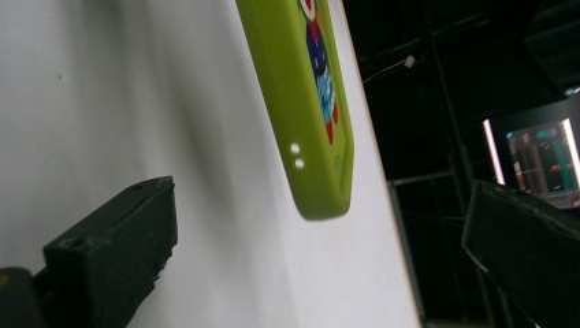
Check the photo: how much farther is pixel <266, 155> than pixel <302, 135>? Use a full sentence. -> From the viewpoint, pixel <266, 155> is farther than pixel <302, 135> by approximately 11.2 cm.
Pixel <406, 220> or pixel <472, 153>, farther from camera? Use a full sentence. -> Between pixel <406, 220> and pixel <472, 153>, the greater distance from the camera belongs to pixel <406, 220>.
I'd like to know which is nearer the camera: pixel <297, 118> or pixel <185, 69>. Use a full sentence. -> Of pixel <297, 118> and pixel <185, 69>, the camera is closer to pixel <297, 118>.
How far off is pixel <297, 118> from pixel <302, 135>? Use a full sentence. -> The distance from pixel <302, 135> to pixel <297, 118> is 0.5 cm.
